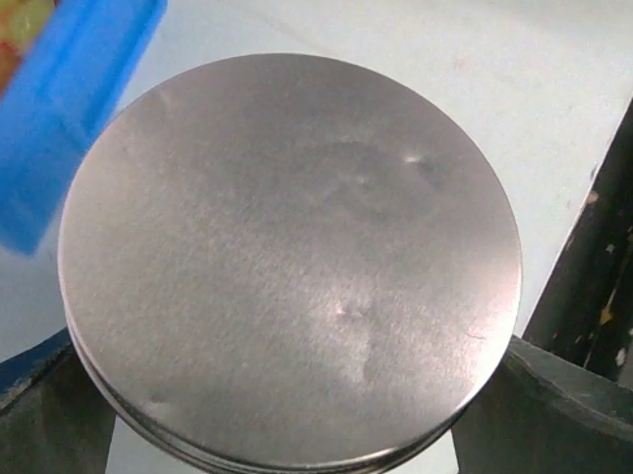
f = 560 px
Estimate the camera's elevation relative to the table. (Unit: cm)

18.9

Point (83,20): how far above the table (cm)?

5.4

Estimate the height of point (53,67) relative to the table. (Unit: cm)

5.4

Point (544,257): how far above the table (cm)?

0.0

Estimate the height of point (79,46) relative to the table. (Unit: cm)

5.2

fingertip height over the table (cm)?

4.4

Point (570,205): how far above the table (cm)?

0.0

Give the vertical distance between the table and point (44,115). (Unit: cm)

5.1

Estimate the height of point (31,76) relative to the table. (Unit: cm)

5.6

